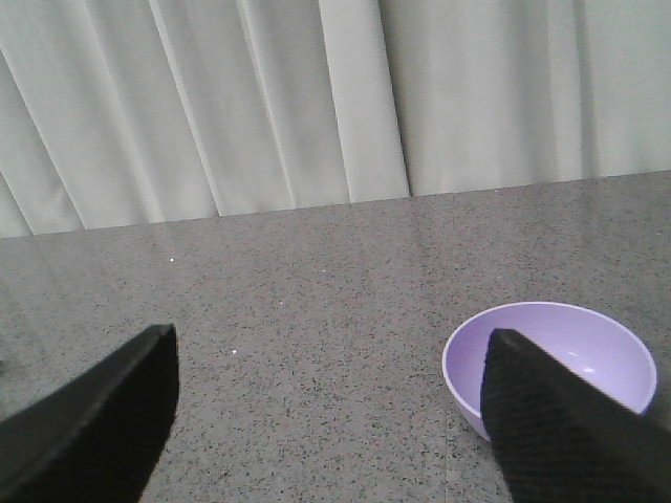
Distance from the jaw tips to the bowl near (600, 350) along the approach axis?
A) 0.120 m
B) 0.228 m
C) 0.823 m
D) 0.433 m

B) 0.228 m

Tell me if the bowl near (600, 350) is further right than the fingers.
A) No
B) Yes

B) Yes

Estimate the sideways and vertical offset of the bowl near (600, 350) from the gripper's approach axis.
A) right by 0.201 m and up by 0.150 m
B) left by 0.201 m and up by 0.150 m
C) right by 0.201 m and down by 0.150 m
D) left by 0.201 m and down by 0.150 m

C) right by 0.201 m and down by 0.150 m

